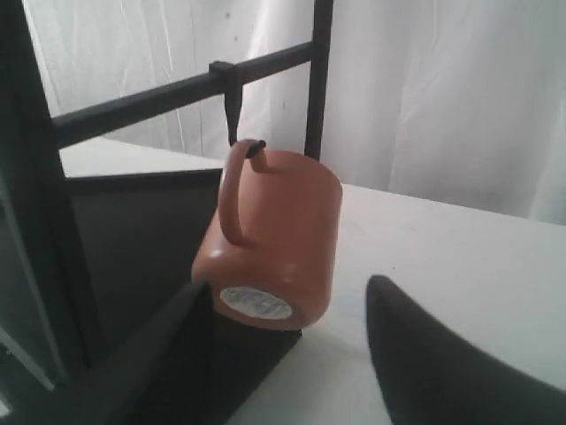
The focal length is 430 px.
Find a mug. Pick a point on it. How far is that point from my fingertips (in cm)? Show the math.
Where the fingertips would meet: pixel (279, 310), depth ≈ 12.0 cm
Mug: pixel (263, 258), depth ≈ 25.2 cm
Forward = object depth - fingertip depth = 25.2 - 12.0 = 13.2 cm
Right of the fingertips ≈ -1.0 cm
Down from the fingertips ≈ 0.5 cm
Total distance = √(forward² + right² + down²) = √(13.2² + (-1.0)² + 0.5²) = 13.2 cm
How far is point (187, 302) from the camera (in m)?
0.097
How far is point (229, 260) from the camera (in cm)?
25.4
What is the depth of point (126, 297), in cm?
28.7
